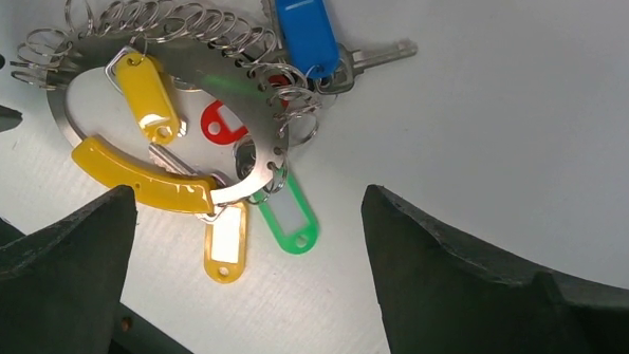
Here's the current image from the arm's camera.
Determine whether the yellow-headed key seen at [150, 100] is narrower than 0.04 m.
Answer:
Yes.
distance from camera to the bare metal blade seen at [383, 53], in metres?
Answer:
0.222
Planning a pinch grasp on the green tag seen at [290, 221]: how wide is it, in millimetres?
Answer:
23
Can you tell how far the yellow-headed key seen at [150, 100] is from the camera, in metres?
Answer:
0.225
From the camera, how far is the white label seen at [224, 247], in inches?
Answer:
9.4
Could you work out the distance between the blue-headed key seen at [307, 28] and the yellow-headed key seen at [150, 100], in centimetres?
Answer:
8.4
